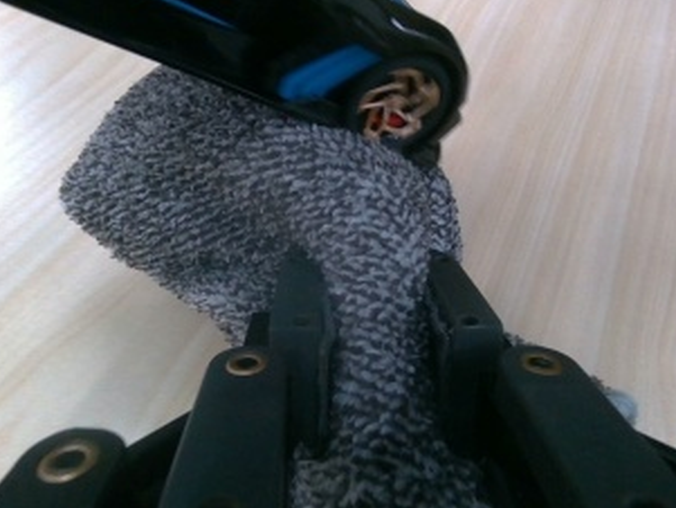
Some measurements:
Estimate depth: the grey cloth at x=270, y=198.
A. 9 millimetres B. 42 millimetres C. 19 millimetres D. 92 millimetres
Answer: D
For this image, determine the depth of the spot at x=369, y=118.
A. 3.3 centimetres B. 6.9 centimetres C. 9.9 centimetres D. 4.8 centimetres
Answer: C
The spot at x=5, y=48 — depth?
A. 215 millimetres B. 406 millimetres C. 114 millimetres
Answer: A
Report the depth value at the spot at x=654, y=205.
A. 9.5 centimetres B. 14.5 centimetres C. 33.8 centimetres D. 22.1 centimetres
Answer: D
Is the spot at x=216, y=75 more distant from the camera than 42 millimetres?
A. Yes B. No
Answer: A
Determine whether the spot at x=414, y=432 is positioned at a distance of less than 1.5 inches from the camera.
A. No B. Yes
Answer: A
